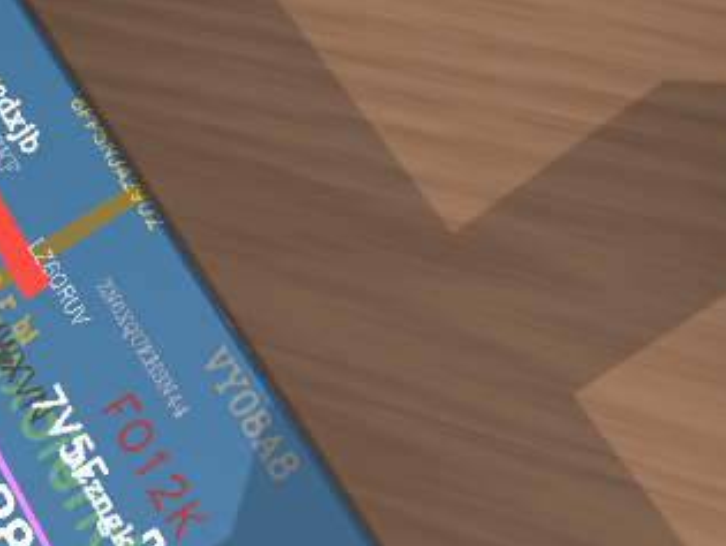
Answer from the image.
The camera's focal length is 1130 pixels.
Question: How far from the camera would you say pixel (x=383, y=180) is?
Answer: 8.1 inches.

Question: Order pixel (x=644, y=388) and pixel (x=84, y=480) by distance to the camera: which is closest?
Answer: Pixel (x=84, y=480).

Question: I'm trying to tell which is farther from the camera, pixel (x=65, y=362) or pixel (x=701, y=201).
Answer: Pixel (x=701, y=201).

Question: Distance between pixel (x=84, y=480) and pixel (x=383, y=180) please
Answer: 3.1 inches.

